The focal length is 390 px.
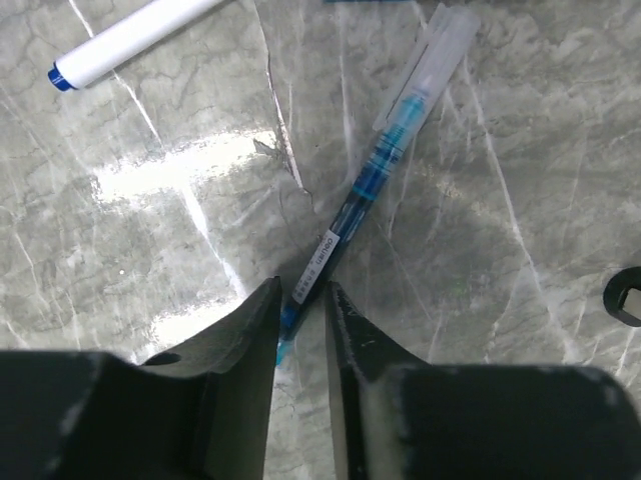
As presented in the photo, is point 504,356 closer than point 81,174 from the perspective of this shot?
No

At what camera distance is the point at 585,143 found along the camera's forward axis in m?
0.14

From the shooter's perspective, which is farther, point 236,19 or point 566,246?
point 566,246

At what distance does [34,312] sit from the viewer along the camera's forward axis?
0.507ft

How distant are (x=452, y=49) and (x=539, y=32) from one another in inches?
1.17

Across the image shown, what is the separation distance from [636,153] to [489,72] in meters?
0.07

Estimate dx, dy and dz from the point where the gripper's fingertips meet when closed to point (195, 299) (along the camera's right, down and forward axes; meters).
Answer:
(-0.043, 0.005, 0.006)

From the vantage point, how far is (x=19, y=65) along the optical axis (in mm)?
129

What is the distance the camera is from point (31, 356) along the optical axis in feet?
0.12

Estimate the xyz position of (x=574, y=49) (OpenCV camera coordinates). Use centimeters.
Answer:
(8.7, -6.6, 13.2)

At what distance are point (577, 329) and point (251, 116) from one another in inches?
6.20

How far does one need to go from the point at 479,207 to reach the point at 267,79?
0.09m

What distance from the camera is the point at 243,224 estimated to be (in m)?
0.15

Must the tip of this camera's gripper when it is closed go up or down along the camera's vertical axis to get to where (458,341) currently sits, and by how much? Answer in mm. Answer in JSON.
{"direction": "down", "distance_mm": 24}

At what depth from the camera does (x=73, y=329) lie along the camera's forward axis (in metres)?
0.16

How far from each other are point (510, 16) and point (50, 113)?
159 mm

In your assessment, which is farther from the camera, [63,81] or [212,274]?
[212,274]

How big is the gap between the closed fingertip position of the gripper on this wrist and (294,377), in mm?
44

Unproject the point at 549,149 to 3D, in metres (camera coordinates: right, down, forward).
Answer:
(0.084, -0.034, 0.142)

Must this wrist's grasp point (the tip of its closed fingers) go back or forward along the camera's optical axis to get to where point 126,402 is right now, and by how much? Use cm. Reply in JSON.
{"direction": "back", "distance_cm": 10.4}

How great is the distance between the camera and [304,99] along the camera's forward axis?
0.441 ft

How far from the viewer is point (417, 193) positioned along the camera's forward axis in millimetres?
145

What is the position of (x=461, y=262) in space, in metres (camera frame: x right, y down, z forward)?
(0.056, 0.008, 0.154)

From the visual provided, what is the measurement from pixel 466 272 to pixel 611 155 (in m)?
0.07

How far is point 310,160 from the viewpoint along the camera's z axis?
5.53 inches
